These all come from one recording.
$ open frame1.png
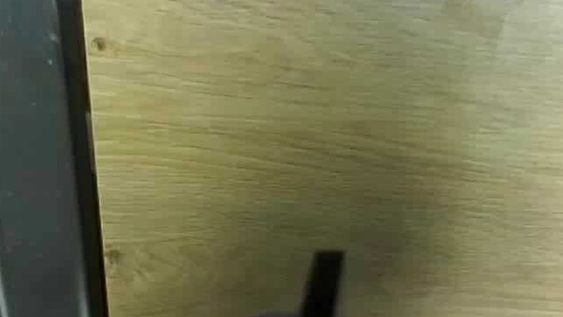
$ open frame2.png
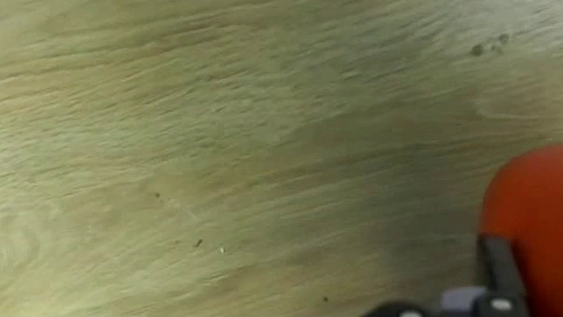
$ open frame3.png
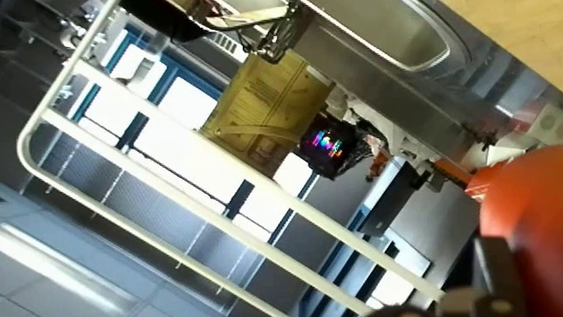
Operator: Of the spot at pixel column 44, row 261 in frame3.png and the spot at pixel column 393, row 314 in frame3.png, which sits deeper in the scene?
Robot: The spot at pixel column 44, row 261 in frame3.png.
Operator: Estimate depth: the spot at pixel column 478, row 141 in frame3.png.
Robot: Roughly 1093 millimetres.
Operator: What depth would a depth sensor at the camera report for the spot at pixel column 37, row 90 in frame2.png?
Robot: Roughly 342 millimetres.
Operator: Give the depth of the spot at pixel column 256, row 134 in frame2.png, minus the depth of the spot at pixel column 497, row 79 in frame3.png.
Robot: -445 millimetres.
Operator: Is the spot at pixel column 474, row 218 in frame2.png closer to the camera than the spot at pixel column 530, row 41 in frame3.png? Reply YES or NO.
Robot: YES.
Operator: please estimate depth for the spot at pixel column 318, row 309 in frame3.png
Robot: Roughly 5456 millimetres.
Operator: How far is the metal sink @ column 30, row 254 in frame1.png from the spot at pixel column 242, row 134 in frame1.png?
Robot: Roughly 151 millimetres.
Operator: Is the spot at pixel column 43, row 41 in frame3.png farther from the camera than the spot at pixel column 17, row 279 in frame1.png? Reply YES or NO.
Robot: YES.
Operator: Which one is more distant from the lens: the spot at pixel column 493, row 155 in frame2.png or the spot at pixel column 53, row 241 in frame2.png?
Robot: The spot at pixel column 53, row 241 in frame2.png.
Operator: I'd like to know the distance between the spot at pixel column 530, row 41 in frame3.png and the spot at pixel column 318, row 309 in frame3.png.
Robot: Roughly 5124 millimetres.
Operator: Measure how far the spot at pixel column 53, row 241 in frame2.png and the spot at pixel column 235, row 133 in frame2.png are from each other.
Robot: Roughly 122 millimetres.
